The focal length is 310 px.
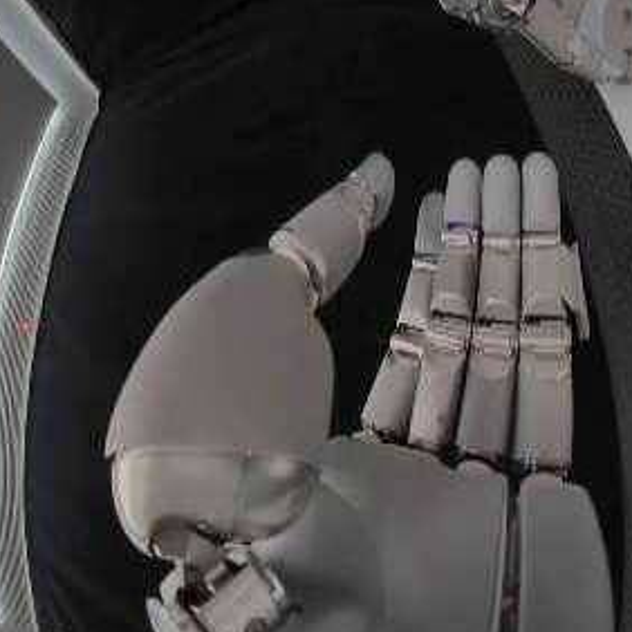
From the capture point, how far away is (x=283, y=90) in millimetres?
908

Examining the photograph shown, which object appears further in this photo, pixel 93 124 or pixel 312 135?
pixel 93 124

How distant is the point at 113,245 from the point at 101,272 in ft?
0.34

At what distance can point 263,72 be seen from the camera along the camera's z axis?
38.30 inches

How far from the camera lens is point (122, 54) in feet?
4.38

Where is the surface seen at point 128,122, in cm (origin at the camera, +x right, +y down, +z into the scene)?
(-102.7, -78.9, 133.6)

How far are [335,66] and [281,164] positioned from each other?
1.060 feet

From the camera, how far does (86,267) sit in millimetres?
1188

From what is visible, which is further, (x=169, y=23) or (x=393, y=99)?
(x=169, y=23)

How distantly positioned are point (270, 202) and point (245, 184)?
4.96 inches

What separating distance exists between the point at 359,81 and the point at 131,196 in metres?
1.02

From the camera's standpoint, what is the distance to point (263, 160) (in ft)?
2.90

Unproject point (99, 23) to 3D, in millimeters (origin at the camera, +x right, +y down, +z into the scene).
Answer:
(-1238, -1214, 1121)

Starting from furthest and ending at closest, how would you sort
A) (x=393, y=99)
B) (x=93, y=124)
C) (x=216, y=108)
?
(x=93, y=124) > (x=216, y=108) > (x=393, y=99)

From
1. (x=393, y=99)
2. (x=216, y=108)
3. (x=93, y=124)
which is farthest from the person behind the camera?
(x=93, y=124)

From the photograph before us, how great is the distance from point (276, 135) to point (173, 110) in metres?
0.67

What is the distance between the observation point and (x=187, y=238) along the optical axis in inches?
37.47

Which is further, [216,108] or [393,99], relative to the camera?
[216,108]

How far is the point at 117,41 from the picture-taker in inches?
49.18

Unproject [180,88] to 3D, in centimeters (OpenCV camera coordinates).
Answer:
(-66.1, -83.0, 120.1)

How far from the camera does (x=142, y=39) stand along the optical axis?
1.26 metres

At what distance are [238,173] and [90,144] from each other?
1380 millimetres

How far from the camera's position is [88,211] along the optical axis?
4.251 feet
